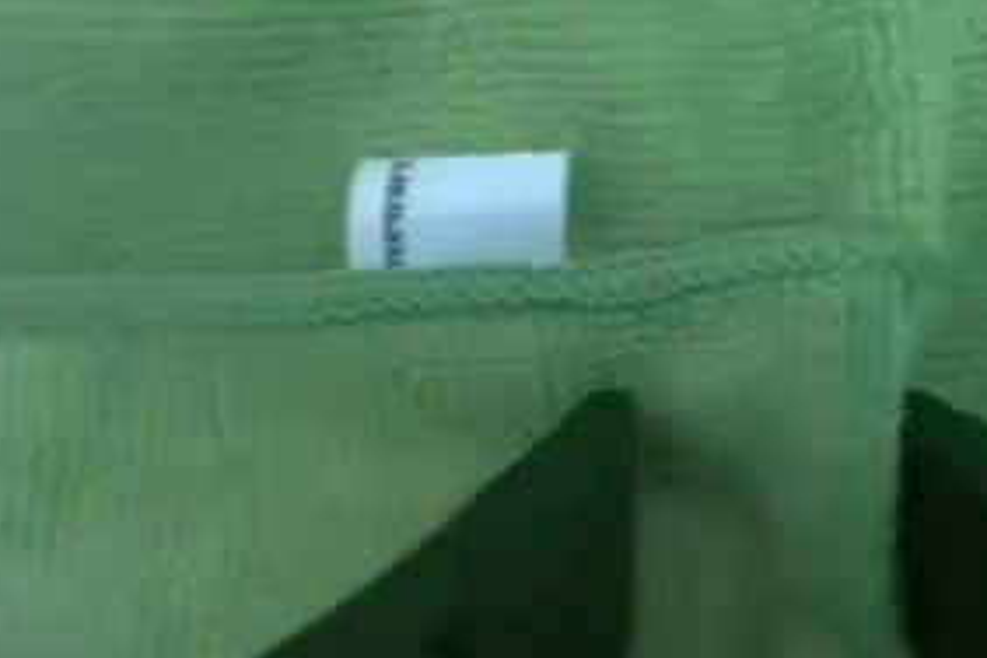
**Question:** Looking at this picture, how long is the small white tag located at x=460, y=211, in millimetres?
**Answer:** I'd guess 21 millimetres.

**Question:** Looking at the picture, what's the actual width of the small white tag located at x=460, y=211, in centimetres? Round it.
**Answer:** It's about 1 centimetre across.

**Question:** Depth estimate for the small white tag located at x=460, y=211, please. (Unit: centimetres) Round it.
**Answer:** The small white tag located at x=460, y=211 sits about 11 centimetres away.

